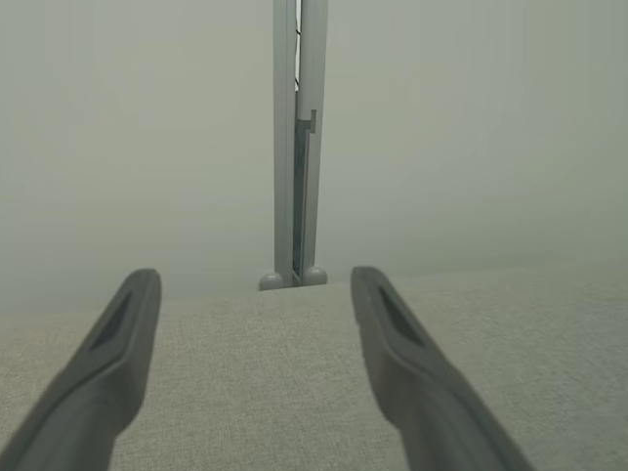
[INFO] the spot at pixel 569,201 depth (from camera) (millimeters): 871
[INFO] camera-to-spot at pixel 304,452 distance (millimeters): 288
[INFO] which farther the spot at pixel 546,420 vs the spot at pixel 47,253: spot at pixel 47,253
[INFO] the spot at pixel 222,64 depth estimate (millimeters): 651
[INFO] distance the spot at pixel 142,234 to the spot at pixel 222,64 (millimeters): 277
